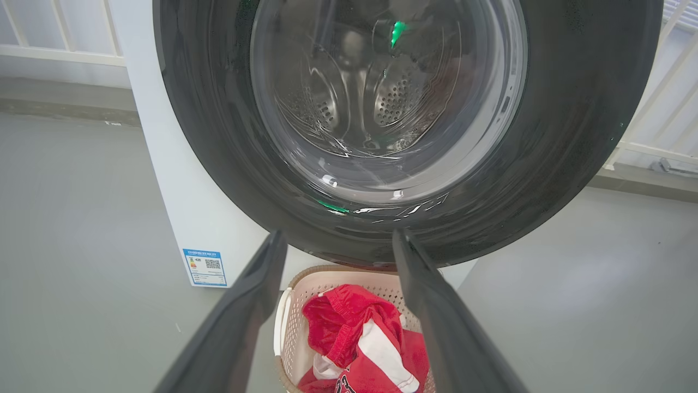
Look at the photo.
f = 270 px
[INFO] point (x=406, y=52) observed depth: 35.6 centimeters
[INFO] camera-to-point (x=324, y=308) distance: 48.2 centimeters
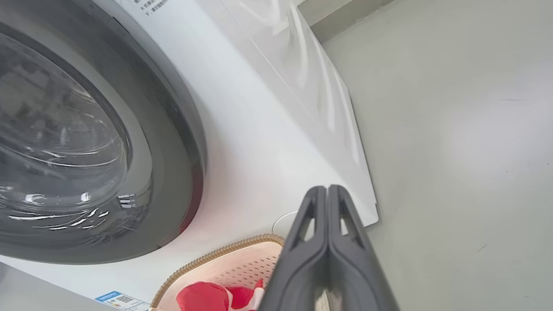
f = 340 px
[INFO] point (x=258, y=233) observed depth: 57.0 centimeters
[INFO] camera-to-point (x=176, y=206) distance: 47.1 centimeters
